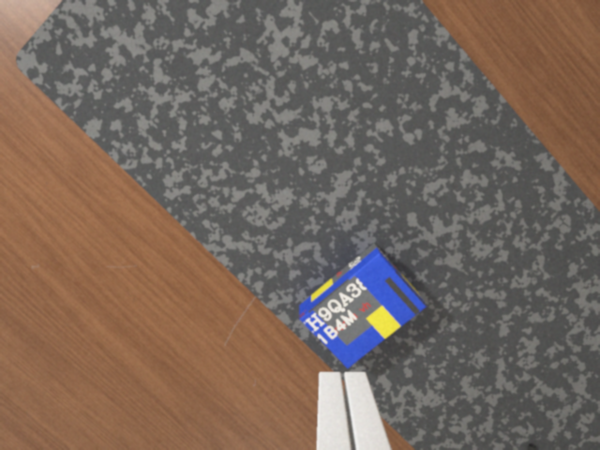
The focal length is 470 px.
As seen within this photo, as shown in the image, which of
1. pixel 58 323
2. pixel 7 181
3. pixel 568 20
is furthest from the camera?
pixel 58 323

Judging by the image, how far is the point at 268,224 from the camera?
315mm

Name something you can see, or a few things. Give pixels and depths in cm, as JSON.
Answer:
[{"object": "box", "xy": [361, 307], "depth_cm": 30.0}]

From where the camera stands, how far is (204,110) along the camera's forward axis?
0.30 m

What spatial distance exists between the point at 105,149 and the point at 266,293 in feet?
0.47

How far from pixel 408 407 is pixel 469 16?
0.27 metres

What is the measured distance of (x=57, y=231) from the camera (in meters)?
0.32

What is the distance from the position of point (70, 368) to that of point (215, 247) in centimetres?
14.3

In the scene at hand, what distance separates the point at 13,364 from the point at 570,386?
403mm

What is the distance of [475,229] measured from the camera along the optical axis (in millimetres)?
314

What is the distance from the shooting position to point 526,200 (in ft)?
1.02

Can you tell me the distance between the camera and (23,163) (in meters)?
0.31

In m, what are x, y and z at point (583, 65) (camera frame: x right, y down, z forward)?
(0.176, -0.099, 0.293)

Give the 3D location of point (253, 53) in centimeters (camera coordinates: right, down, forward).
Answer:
(-2.9, -10.6, 29.1)

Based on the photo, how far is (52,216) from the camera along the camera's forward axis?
1.042 feet

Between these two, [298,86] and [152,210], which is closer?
[298,86]

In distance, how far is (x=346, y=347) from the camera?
0.31 meters

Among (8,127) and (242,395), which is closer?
(8,127)
